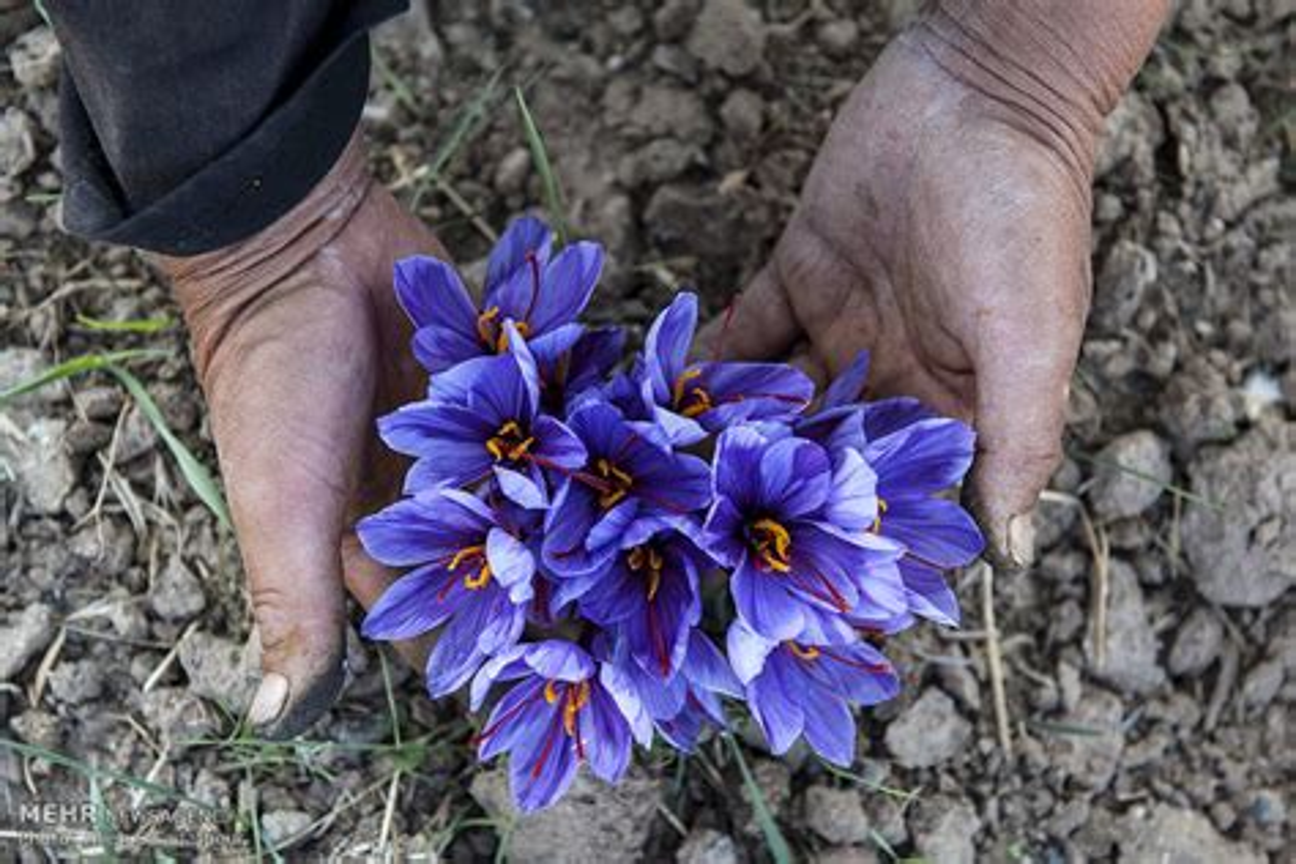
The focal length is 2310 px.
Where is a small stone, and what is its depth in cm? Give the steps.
Pixel: (1127, 638)
Endpoints: (1119, 559), (1130, 693)
Apparent size = √((1130 − 1119)² + (693 − 559)²) = 134 px
Real size ≈ 4.0 cm
Depth = focal length × real size ÷ apparent size = 2310 × 4.0 ÷ 134 = 69.0 cm
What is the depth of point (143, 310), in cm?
69.3
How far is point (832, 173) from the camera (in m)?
0.666
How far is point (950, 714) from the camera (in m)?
0.667
